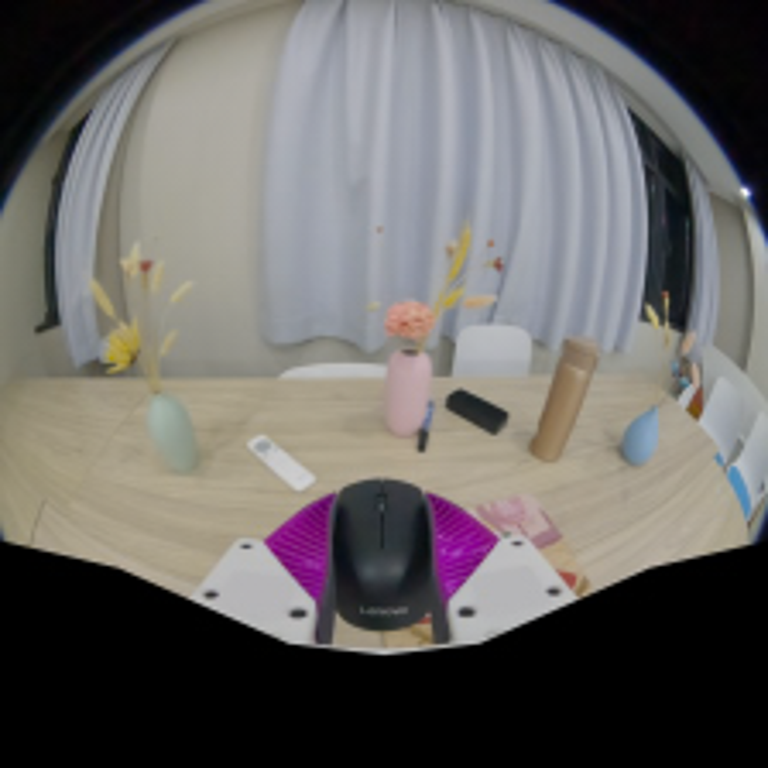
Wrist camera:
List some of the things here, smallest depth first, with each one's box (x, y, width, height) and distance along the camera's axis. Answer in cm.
- light green vase: [147, 394, 52, 79], 32.8 cm
- pink booklet: [477, 494, 85, 55], 35.5 cm
- brown bottle: [531, 339, 69, 124], 36.9 cm
- pink flower: [384, 302, 51, 41], 37.5 cm
- white remote control: [247, 435, 68, 55], 43.7 cm
- pink vase: [384, 350, 48, 85], 44.8 cm
- white chair: [281, 363, 106, 18], 71.5 cm
- white chair: [453, 326, 78, 51], 105.9 cm

